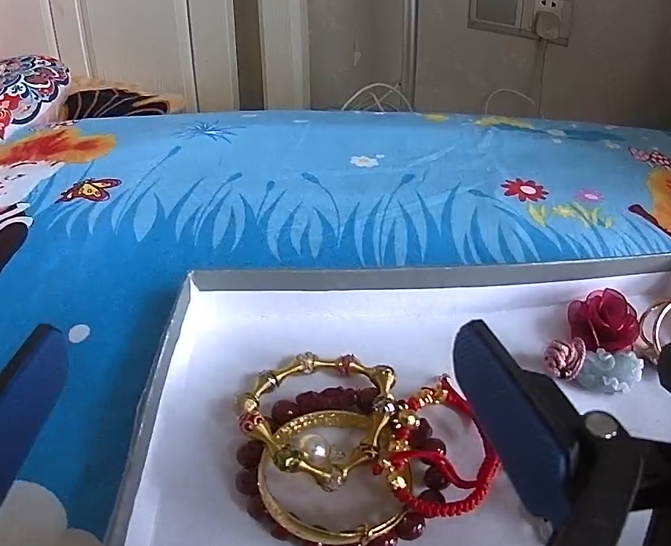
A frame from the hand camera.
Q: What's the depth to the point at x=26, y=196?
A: 306 millimetres
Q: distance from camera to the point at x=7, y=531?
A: 141 millimetres
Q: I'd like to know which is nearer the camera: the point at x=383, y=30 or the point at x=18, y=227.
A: the point at x=18, y=227
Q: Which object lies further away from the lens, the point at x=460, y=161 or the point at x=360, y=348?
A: the point at x=460, y=161
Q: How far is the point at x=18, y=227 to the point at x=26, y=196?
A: 41 millimetres
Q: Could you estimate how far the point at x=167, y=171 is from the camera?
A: 337 millimetres
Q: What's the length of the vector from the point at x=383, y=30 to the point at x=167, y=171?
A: 524 millimetres
